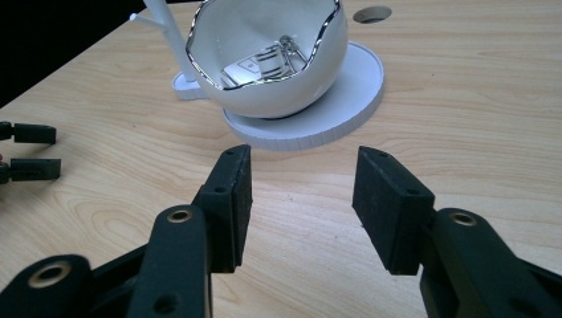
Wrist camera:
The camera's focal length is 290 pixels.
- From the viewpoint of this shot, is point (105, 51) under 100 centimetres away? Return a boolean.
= true
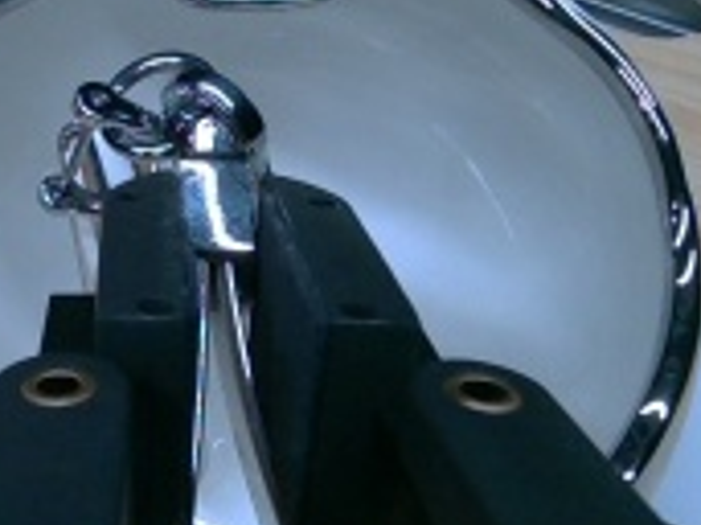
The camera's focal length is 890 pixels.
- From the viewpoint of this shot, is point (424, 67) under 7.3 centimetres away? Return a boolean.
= false
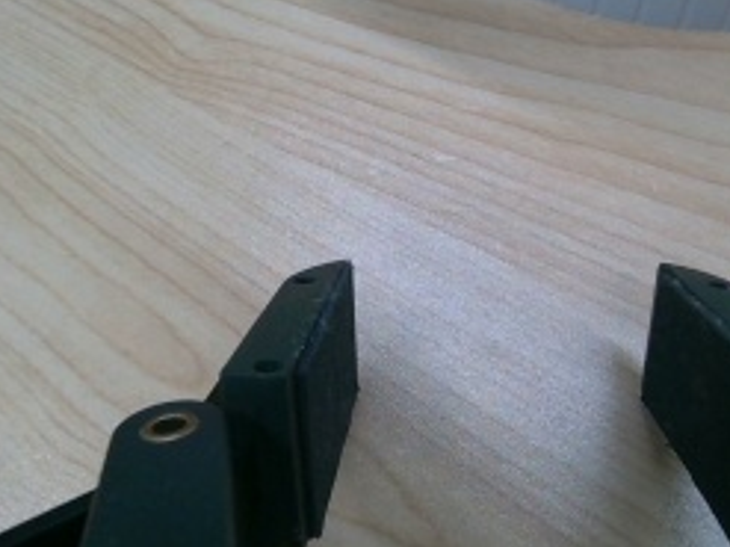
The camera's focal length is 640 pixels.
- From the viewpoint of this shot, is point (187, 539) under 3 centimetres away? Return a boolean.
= false
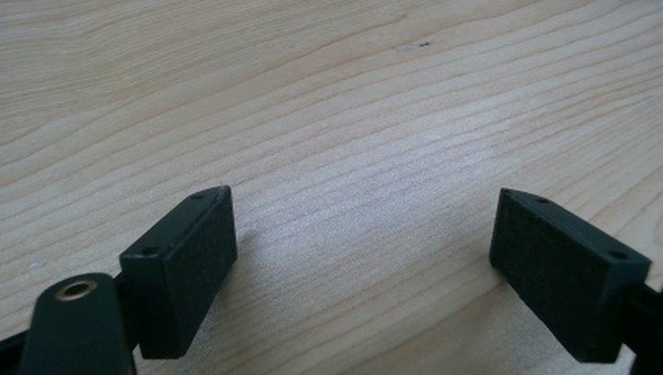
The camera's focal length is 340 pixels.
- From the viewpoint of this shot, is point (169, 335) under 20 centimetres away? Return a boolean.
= true
